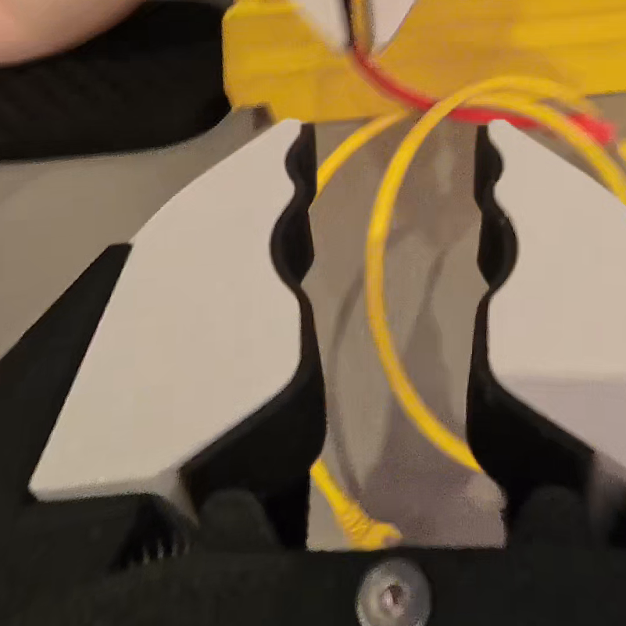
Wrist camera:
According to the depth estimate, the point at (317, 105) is 35.7 cm from the camera.
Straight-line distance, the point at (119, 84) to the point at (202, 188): 32.4 cm.
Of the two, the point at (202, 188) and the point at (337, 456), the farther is the point at (337, 456).
